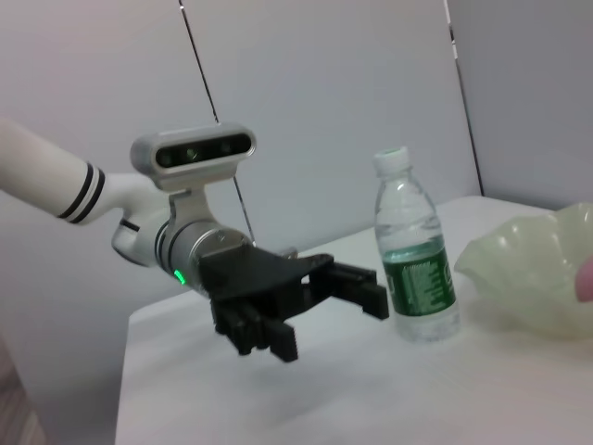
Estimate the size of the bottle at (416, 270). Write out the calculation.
Physical span: about 17.9 cm
Endpoints: (390, 150), (432, 341)
Span in the image = sqrt((432 - 390)^2 + (341 - 150)^2) = 196 px
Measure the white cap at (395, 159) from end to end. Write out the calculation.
Physical span: about 3.0 cm
Endpoints: (375, 165), (409, 156)
Span in the image = sqrt((409 - 375)^2 + (165 - 156)^2) = 35 px
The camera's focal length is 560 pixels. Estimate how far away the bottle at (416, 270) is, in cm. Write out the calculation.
Depth = focal length * physical span / span in the image = 560 * 17.9 / 196 = 51.1 cm
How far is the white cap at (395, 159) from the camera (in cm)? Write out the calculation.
Depth = focal length * physical span / span in the image = 560 * 3.0 / 35 = 48.0 cm
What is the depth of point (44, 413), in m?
0.874
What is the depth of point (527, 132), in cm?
79.7
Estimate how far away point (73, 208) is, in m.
0.503
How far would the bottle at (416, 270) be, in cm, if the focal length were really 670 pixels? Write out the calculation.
Depth = focal length * physical span / span in the image = 670 * 17.9 / 196 = 61.2 cm
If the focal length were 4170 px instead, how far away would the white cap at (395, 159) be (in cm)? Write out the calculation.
Depth = focal length * physical span / span in the image = 4170 * 3.0 / 35 = 357.4 cm
